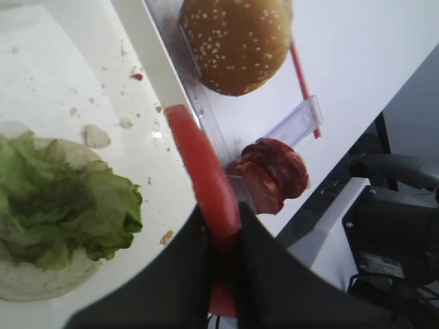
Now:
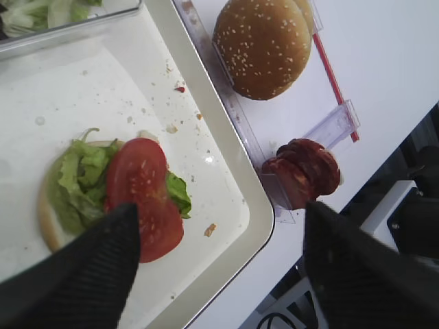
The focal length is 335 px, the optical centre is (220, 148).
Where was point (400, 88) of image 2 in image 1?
[361, 84]
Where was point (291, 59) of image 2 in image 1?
[269, 56]
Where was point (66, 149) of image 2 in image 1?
out of view
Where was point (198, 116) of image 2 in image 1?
[158, 108]
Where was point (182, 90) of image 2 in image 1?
[140, 78]
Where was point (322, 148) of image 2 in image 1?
[291, 150]
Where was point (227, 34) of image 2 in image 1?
[196, 18]
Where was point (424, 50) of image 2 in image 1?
[385, 46]
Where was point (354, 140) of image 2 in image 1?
[316, 137]
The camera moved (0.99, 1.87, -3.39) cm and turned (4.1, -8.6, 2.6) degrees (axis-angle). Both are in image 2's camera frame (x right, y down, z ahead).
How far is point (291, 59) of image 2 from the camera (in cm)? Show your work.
Match in image 1: (269, 56)
Lens distortion: small
Corrected for the turn = (269, 56) rotated by (-4.1, 8.6, -2.6) degrees = (317, 75)
Parallax in x = 317 - 291 = 26 px
Pixels from centre = 317 - 220 = 97 px
Depth = (focal length × move right - pixels from centre × move ahead) / parallax = (335 × 0.99 - 97 × (-3.39)) / 26 = (331.65 - (-328.83)) / 26 = 660.48 / 26 = 25.4 cm
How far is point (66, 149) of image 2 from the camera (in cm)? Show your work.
Match in image 1: out of view, so can't triangulate
Depth by eye ≈ 23.6 cm
